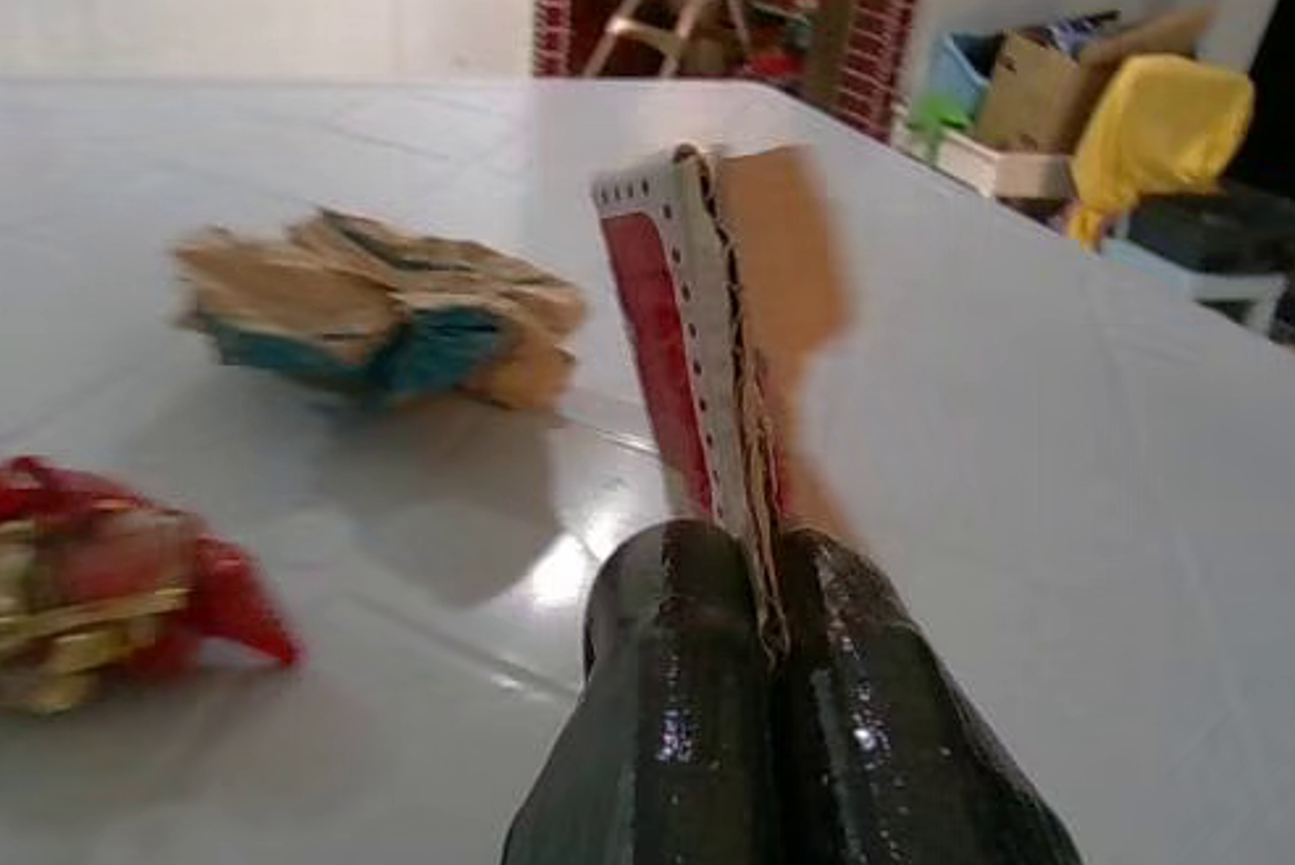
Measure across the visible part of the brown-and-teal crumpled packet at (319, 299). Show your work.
Actual size: about 11.8 cm
Edge pixels: (176, 267), (573, 356)
Apparent size = sqrt((573 - 176)^2 + (356 - 267)^2) = 407 px
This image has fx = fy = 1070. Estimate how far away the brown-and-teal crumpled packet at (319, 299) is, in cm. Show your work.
Distance from the camera = focal length * actual size / apparent size = 1070 * 11.8 / 407 = 31.0 cm
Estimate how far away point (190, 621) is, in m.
0.223
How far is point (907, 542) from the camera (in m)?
0.307
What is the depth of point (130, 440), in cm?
30.6
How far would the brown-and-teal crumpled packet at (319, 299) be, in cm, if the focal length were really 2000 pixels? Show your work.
Distance from the camera = focal length * actual size / apparent size = 2000 * 11.8 / 407 = 58.0 cm
